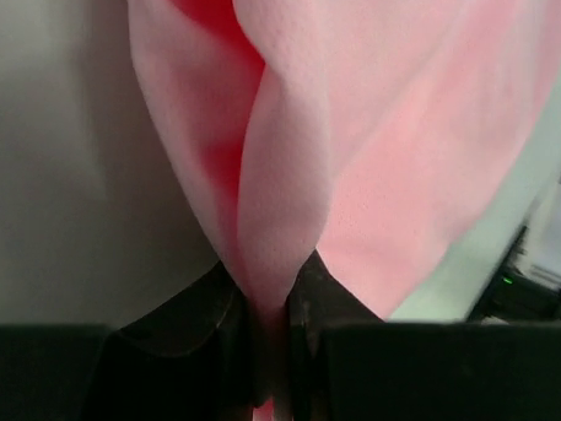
With the surface at x=127, y=36 set to zero depth, the surface at x=508, y=258 sits at 53.0 centimetres.
The camera is separated from the surface at x=510, y=363 by 3.3 centimetres.
The photo places the surface at x=170, y=195 at a depth of 11.2 centimetres.
The segment joining the surface at x=127, y=36 and the surface at x=281, y=63 has a length of 2.8 centimetres.
Measured from the camera, the surface at x=281, y=63 is 8.3 centimetres away.
The photo places the surface at x=210, y=66 at a depth of 8.7 centimetres.
